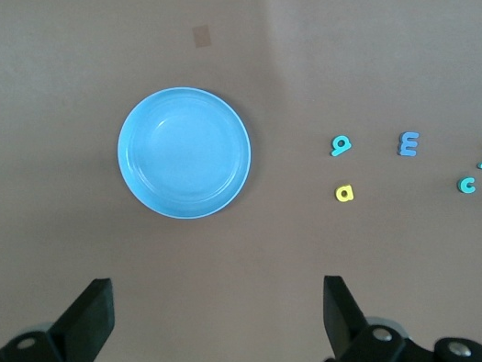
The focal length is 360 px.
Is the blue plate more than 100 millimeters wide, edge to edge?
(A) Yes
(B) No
A
